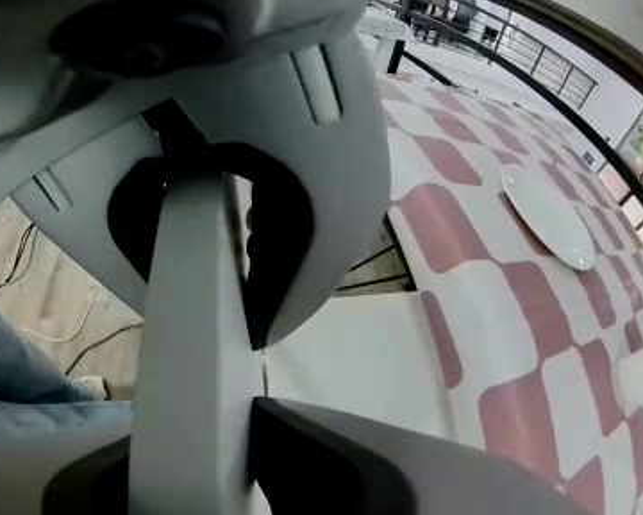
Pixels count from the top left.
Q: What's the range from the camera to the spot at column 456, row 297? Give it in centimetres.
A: Somewhere near 21.6 cm.
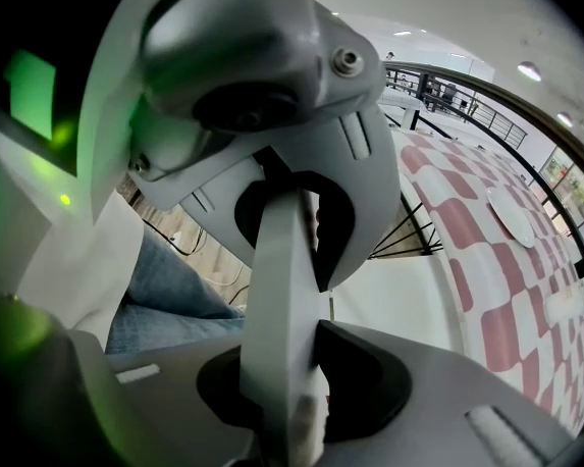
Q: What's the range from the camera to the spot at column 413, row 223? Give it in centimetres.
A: Somewhere near 95.1 cm.
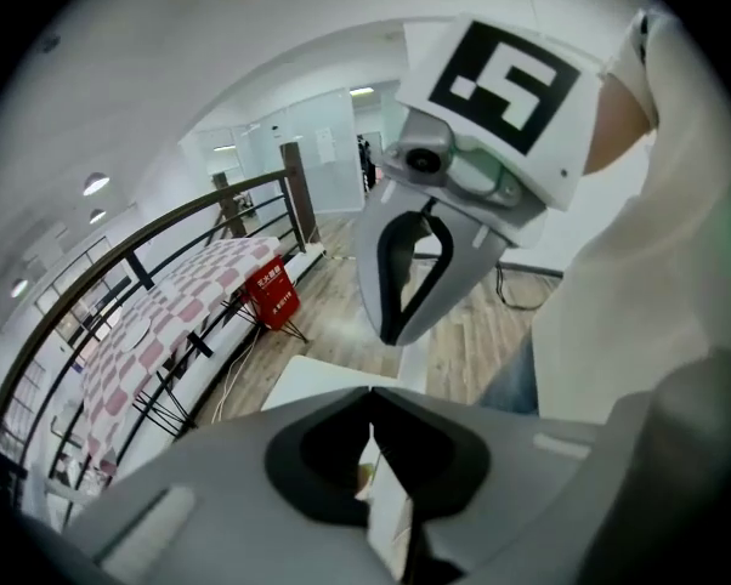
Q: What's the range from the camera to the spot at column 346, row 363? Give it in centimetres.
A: Somewhere near 105.9 cm.
